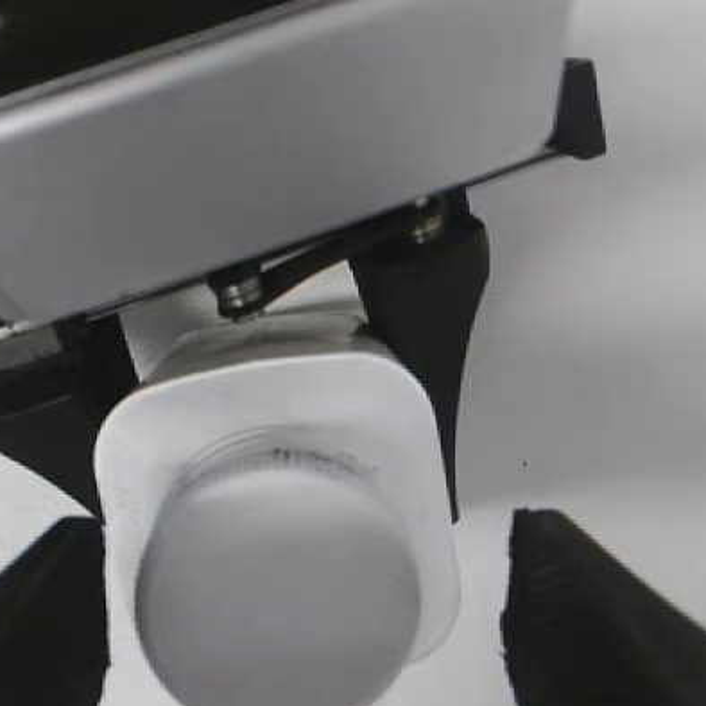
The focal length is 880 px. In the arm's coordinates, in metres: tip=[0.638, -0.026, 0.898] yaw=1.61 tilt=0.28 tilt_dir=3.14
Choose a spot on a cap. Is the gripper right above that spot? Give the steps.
Cap: pixel (282, 619)
Going straight down, the gripper lands at: (310, 581)
Error right in the picture ~ -0.003 m
Error up in the picture ~ -0.004 m
Picture right, in the arm's axes = (cos(yaw), sin(yaw)) = (cos(1.61), sin(1.61)) = (-0.039, 0.999)
Picture up, in the arm's axes = (-sin(yaw), cos(yaw)) = (-0.999, -0.039)
Move = error right * picture right + error up * picture up = -0.003 * (-0.039, 0.999) + (-0.004) * (-0.999, -0.039) = (0.004, -0.003) m
Goal = tip + move = (0.638, -0.026) + (0.004, -0.003) = (0.642, -0.029) m
Distance to move = sqrt(0.004**2 + (-0.003)**2) = 0.005 m
Lined up (within 0.02 m)? 0.005 < 0.02, so yes
